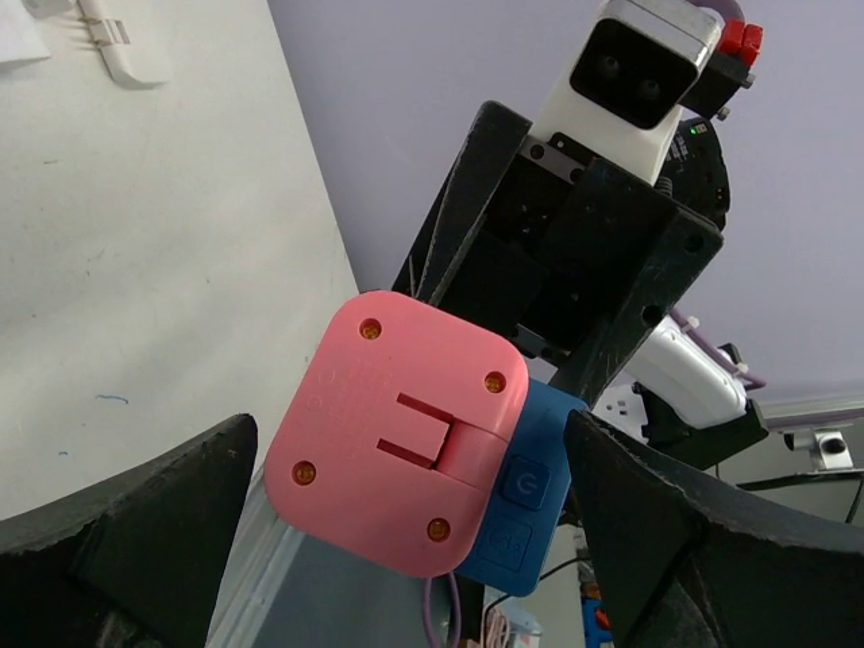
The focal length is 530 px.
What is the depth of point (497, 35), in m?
0.647
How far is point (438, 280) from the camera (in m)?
0.200
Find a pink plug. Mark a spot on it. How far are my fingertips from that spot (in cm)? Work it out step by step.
Where the fingertips would meet: at (411, 415), depth ≈ 14.8 cm
Pink plug: at (398, 439), depth ≈ 13.3 cm
Ahead = object depth − fingertip depth = 13.3 − 14.8 = -1.5 cm
Right of the fingertips ≈ -0.2 cm
Down from the fingertips ≈ 0.4 cm
Distance = √(ahead² + right² + down²) = √((-1.5)² + (-0.2)² + 0.4²) = 1.6 cm
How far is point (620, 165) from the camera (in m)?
0.225
